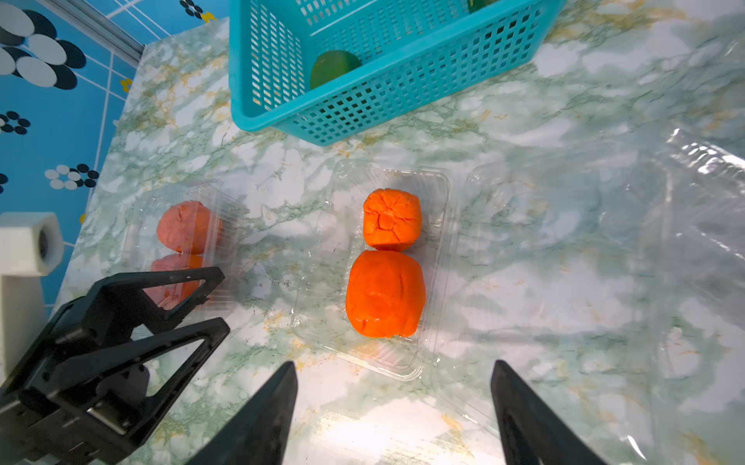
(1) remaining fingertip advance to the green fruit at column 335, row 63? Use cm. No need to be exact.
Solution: 28 cm
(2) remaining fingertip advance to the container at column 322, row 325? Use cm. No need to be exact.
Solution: 15 cm
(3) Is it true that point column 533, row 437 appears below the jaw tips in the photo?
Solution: yes
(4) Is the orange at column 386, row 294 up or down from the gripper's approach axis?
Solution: down
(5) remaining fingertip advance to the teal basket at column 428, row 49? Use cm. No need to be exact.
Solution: 19 cm
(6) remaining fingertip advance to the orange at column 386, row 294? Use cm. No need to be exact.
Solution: 11 cm
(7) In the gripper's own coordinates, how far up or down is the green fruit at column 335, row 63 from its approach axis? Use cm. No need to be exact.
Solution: up 11 cm
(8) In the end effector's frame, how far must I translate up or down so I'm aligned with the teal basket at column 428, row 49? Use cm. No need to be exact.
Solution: up 11 cm
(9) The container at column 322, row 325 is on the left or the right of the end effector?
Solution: left
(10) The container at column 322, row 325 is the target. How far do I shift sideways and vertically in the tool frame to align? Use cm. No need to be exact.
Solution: left 7 cm, down 13 cm
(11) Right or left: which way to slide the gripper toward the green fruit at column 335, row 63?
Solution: left
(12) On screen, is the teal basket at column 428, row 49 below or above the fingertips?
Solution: above
